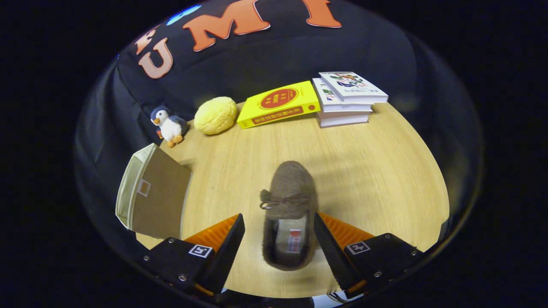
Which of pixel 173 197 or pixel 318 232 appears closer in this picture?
pixel 318 232

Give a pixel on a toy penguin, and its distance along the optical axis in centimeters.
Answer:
(169, 125), 45.3 centimeters

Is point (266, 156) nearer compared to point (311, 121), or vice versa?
point (266, 156)

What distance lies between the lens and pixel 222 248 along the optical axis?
0.076 meters

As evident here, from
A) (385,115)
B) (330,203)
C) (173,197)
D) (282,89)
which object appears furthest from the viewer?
(282,89)

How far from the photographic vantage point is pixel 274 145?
35.9cm

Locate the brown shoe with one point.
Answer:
[289, 201]

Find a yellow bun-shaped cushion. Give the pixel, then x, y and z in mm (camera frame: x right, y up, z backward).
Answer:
[215, 114], at (-198, 163, -389)

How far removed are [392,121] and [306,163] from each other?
1.043 ft

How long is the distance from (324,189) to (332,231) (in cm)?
15.9

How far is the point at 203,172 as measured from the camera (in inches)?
14.50

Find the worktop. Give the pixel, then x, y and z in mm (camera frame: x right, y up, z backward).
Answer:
(376, 171), at (202, -29, -238)

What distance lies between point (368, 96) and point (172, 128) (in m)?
0.718

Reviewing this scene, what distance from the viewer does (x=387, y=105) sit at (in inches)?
13.72

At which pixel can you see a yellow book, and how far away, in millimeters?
(278, 105), 378 millimeters

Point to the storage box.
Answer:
(152, 195)

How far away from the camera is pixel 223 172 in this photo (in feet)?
1.139

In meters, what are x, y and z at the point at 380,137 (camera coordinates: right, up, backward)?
(0.259, 0.063, -0.285)

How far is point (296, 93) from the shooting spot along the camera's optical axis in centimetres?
38.4

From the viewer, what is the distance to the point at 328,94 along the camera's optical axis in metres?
0.347

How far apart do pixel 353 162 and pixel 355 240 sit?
225 mm

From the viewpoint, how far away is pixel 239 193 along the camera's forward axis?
29.6 cm

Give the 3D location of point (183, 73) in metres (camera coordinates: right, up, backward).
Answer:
(-0.496, 0.510, -0.460)
